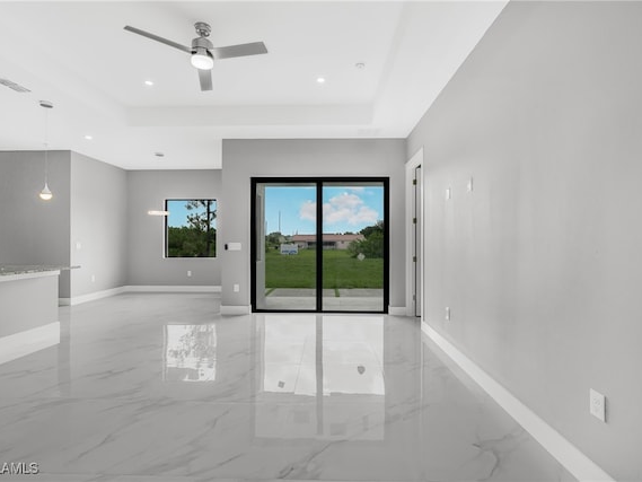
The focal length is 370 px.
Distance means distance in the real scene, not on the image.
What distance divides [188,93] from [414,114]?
2.85 m

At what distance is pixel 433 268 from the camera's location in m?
4.27

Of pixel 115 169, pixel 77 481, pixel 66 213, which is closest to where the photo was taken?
pixel 77 481

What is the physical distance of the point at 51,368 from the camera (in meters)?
3.30

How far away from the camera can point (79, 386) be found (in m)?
2.88

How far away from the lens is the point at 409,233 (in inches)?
220

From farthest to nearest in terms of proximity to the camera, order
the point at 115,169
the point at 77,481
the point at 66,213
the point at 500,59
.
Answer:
the point at 115,169 → the point at 66,213 → the point at 500,59 → the point at 77,481

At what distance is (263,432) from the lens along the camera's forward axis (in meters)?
2.20

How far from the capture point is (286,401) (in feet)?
8.62

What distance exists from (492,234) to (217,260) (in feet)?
21.7

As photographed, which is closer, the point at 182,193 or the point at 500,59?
the point at 500,59

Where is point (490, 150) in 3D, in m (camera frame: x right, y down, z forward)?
(1.30, -0.69, 2.82)

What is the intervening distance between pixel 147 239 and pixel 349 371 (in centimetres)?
669

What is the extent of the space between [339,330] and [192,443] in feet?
9.13

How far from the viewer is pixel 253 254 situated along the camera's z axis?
5728mm

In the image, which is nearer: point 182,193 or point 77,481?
point 77,481

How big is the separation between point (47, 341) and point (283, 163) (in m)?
3.77

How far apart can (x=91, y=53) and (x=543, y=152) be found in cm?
409

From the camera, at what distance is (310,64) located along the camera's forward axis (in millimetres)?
3856

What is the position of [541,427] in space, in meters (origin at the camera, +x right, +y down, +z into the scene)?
(1.26, 1.07, 2.10)

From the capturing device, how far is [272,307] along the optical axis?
5.89m

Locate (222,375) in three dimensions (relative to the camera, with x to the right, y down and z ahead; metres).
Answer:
(-0.84, 1.14, 3.13)

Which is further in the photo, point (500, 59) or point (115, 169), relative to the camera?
point (115, 169)
